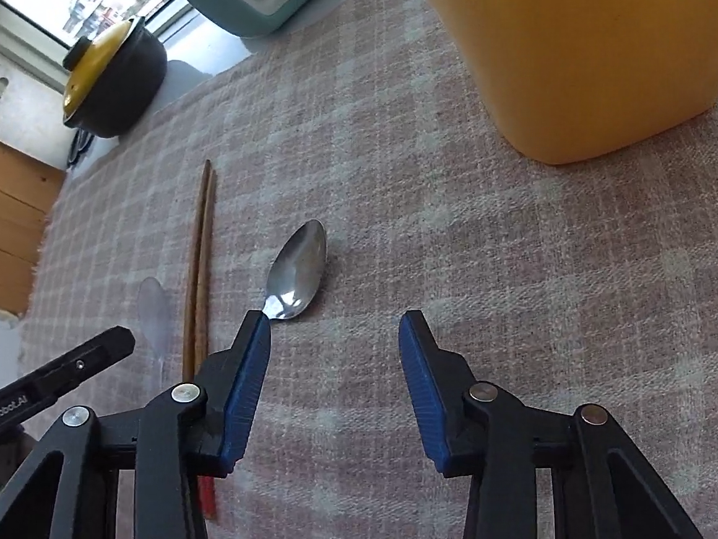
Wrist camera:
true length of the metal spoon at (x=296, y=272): 51 mm.
